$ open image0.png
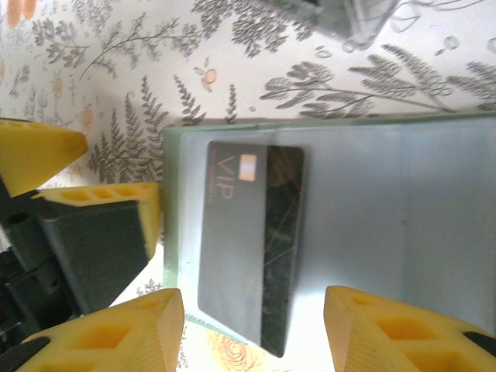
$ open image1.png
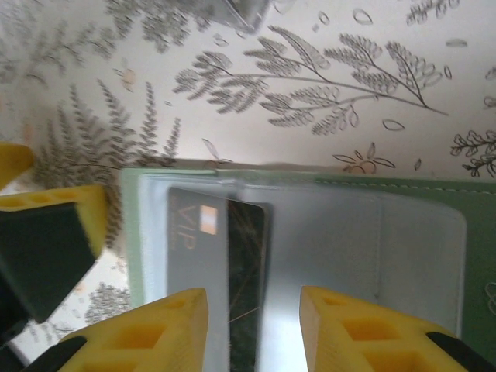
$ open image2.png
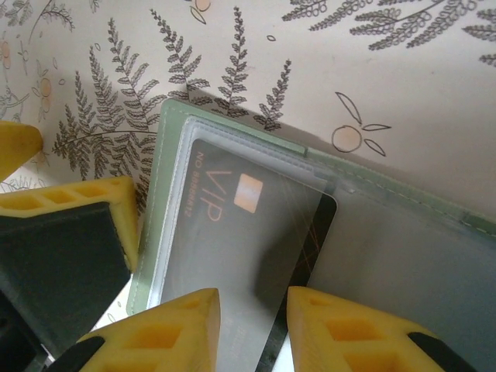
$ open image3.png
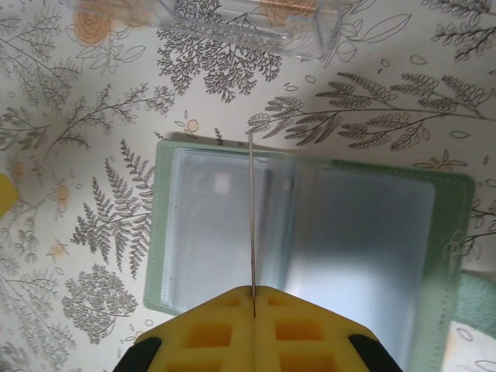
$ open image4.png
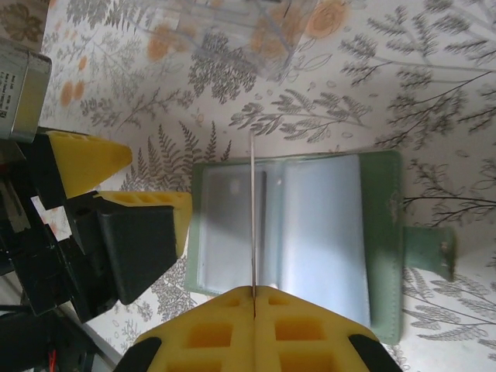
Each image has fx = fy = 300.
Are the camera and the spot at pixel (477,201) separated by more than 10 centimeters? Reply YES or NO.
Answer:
YES
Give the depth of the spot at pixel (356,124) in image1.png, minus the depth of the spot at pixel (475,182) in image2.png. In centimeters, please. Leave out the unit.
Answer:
2.9
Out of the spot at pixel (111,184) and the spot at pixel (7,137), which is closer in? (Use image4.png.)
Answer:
spot at pixel (7,137)
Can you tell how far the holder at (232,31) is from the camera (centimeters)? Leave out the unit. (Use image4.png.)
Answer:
25.5
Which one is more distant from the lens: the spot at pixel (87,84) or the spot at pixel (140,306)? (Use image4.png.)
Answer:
spot at pixel (87,84)
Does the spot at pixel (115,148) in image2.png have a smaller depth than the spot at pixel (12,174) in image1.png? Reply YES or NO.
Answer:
YES
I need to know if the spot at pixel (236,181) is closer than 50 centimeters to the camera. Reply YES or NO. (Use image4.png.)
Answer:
YES
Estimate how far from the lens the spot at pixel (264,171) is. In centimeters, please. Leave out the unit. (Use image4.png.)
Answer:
22.0
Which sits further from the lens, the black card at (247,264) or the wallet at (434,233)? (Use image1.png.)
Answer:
black card
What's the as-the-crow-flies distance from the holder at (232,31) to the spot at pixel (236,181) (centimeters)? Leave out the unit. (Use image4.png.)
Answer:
12.9
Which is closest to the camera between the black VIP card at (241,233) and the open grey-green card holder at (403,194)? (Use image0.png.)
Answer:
open grey-green card holder
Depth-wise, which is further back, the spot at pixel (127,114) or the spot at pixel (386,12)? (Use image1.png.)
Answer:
spot at pixel (127,114)
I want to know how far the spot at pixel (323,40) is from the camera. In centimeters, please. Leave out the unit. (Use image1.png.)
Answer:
10.5
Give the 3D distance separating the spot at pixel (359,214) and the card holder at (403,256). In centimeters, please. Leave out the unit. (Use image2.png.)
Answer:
1.6
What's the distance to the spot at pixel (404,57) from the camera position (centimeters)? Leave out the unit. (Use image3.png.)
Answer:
13.4
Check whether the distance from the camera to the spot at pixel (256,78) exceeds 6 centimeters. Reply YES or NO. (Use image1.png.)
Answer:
YES
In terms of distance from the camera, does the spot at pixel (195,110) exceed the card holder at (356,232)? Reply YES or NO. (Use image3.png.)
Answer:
YES
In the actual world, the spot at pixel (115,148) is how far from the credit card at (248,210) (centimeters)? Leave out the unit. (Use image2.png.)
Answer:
8.4
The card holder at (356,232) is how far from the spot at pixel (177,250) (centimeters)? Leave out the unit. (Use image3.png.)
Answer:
10.6
